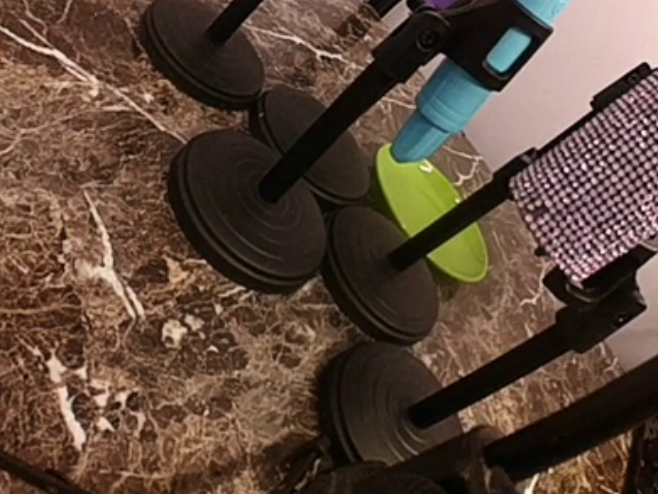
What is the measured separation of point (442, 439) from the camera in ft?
1.097

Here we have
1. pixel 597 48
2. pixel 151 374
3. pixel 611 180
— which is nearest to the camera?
pixel 611 180

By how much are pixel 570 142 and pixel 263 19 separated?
0.452 meters

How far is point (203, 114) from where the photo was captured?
384 millimetres

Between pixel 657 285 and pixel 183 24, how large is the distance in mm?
716

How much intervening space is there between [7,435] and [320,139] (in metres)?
0.217

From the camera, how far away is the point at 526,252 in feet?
2.274

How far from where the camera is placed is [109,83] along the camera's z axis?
32.9 cm

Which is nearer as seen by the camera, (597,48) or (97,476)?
(97,476)

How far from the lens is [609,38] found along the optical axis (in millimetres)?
729

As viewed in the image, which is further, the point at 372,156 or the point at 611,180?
the point at 372,156

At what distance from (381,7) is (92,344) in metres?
0.806

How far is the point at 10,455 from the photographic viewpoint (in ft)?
0.596

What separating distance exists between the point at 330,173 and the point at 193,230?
0.491 feet

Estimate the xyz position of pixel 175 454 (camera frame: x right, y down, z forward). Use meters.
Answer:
(-0.067, 0.090, 0.235)

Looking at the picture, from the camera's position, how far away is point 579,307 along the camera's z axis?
256mm

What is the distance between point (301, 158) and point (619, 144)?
21.4 cm

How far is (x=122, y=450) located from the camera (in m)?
0.219

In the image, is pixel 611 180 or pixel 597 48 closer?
pixel 611 180

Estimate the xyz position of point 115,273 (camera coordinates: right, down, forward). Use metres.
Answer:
(-0.102, 0.014, 0.266)

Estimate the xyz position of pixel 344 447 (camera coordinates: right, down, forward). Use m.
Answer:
(0.006, 0.104, 0.291)

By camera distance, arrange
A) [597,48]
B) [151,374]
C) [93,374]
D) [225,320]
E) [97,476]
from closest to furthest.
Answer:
[97,476] → [93,374] → [151,374] → [225,320] → [597,48]

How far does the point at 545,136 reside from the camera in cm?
80.9
